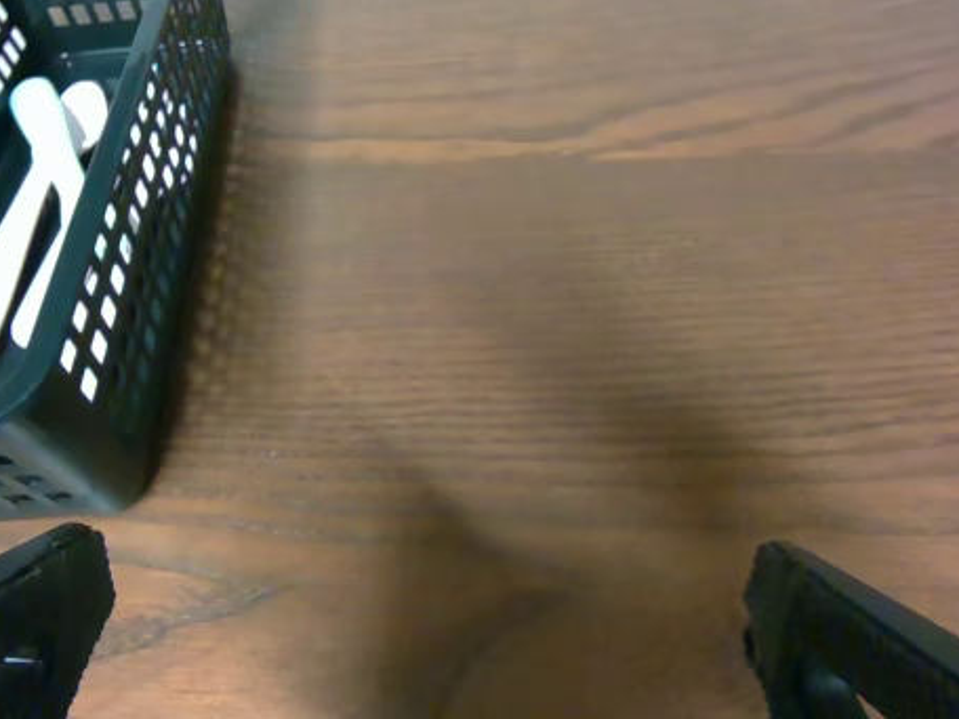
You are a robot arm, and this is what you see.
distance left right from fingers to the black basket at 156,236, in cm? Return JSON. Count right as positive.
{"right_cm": -8.9}
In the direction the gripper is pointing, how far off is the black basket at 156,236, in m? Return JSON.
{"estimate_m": 0.147}
